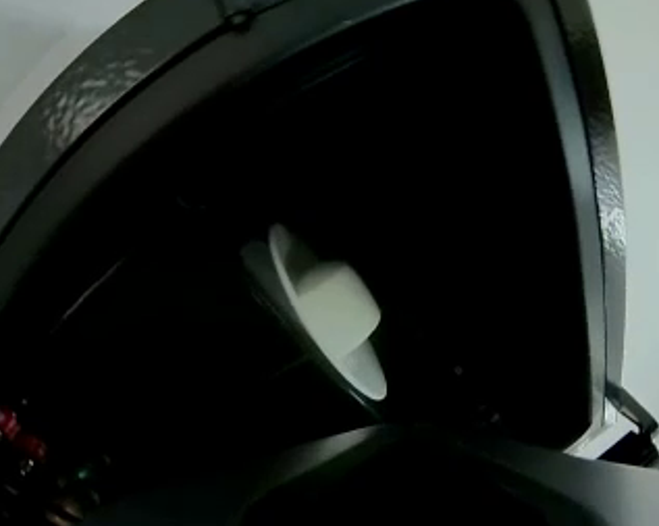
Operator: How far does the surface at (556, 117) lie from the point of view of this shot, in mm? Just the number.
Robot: 82
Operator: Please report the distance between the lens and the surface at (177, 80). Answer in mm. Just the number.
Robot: 76
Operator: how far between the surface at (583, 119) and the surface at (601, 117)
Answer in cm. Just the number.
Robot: 1.0
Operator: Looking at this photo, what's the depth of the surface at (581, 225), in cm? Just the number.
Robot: 10.2
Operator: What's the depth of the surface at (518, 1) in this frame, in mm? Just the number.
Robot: 65
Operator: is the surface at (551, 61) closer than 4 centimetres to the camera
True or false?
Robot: False.
